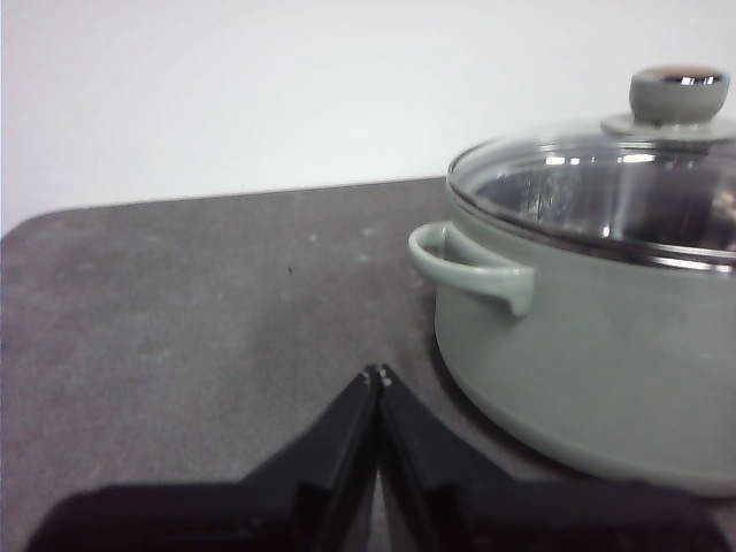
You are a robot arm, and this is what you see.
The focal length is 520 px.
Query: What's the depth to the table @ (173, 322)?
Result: 17.5 inches
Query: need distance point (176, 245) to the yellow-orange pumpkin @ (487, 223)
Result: Yellow-orange pumpkin not visible
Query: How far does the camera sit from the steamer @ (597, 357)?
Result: 9.0 inches
